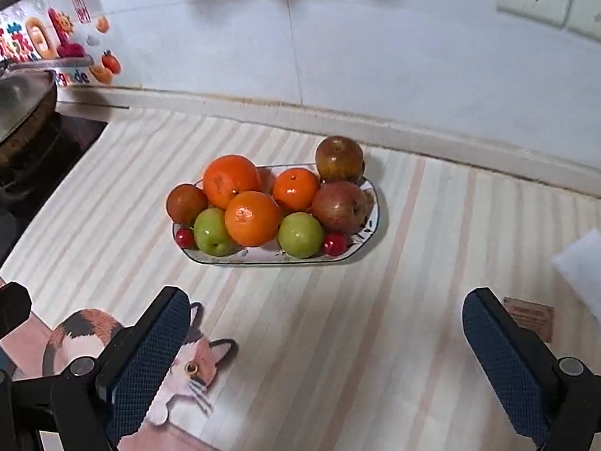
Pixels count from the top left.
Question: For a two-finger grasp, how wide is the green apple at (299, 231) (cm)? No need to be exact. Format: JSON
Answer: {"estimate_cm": 5}

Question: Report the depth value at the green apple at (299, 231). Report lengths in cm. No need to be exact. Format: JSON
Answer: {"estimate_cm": 40}

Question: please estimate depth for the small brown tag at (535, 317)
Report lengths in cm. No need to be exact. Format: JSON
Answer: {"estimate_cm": 36}

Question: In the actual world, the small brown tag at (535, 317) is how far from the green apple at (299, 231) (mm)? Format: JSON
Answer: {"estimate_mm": 303}

